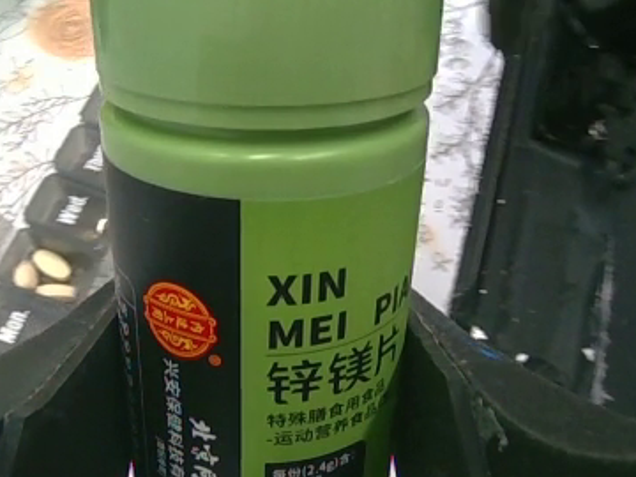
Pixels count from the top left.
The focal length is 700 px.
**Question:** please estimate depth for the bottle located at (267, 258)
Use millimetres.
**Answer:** The range from the camera to the bottle located at (267, 258) is 89 mm.

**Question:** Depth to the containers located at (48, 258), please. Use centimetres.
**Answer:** Looking through the camera, the containers located at (48, 258) is about 30.5 cm away.

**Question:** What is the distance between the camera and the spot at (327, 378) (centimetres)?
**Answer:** Seen from the camera, the spot at (327, 378) lies at a depth of 10.0 cm.

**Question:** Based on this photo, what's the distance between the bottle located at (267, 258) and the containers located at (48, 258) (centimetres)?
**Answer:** The distance from the bottle located at (267, 258) to the containers located at (48, 258) is 24.4 cm.

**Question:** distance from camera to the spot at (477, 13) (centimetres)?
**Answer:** The spot at (477, 13) appears at a camera distance of 42.7 cm.

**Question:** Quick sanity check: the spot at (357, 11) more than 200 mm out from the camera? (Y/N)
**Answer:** N.

